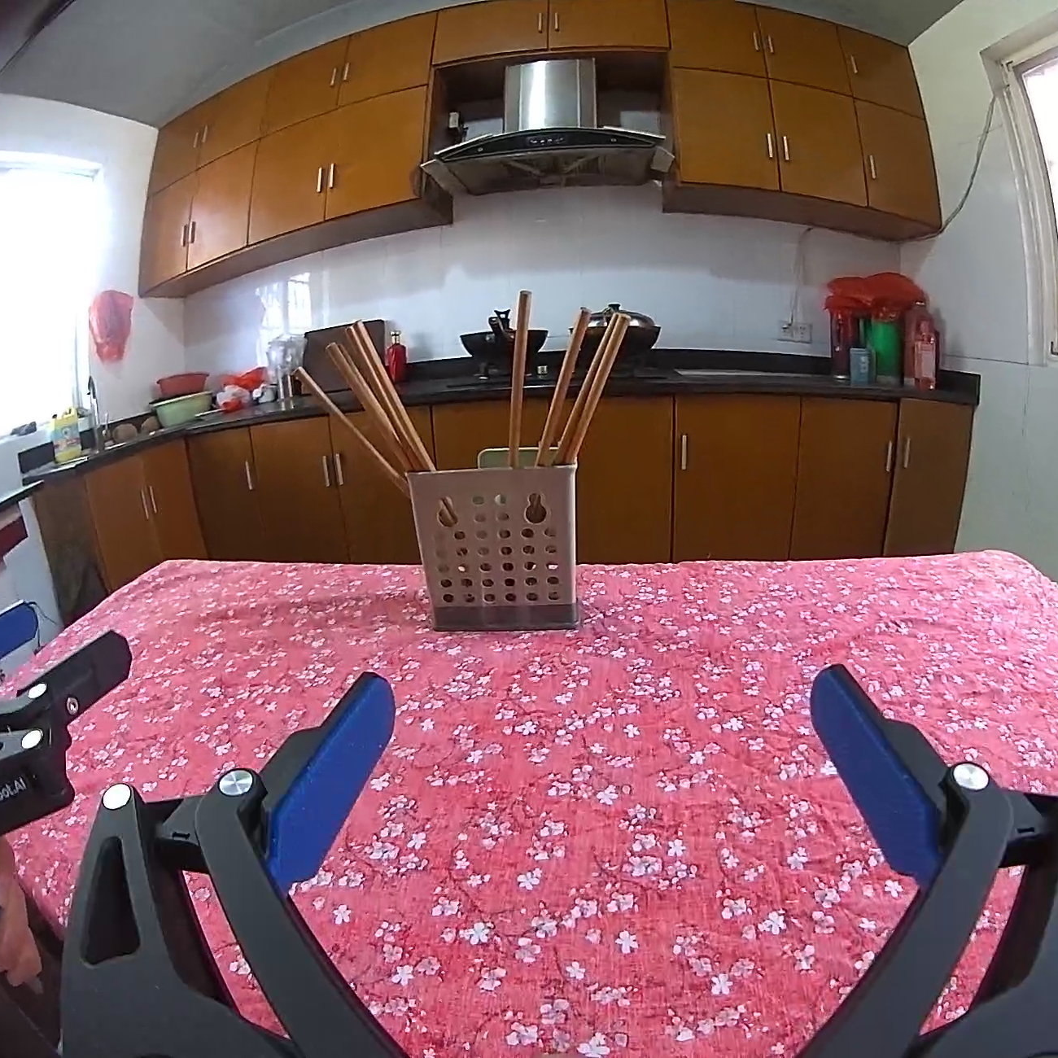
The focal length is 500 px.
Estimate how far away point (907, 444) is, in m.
1.524
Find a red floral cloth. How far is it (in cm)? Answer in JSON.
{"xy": [602, 842], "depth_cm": 21.8}
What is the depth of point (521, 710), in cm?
31.9
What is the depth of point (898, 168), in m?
1.351
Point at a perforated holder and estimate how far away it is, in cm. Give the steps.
Location: (498, 534)
Edges: (420, 551), (575, 547)
Span in the image = √((575 - 420)² + (551 - 547)²) = 155 px
Real span ≈ 12.8 cm
Distance from the camera = focal length · real span / span in the image = 500 · 12.8 / 155 = 41.3 cm
